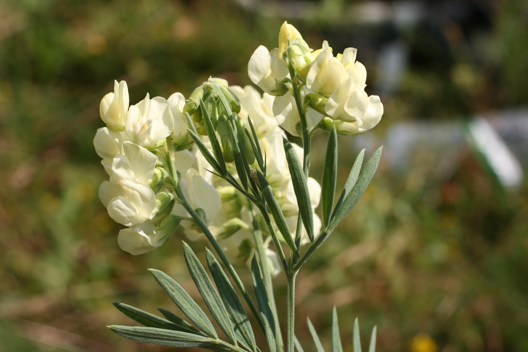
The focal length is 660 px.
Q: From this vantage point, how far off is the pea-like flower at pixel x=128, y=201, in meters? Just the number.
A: 0.220
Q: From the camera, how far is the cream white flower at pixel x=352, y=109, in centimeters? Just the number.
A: 22.1
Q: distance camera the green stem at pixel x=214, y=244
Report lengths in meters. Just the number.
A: 0.223
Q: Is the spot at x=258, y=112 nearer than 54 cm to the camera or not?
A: Yep.
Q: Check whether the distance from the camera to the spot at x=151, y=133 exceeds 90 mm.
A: Yep.
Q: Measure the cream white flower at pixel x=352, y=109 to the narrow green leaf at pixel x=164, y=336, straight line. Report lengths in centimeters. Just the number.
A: 9.7
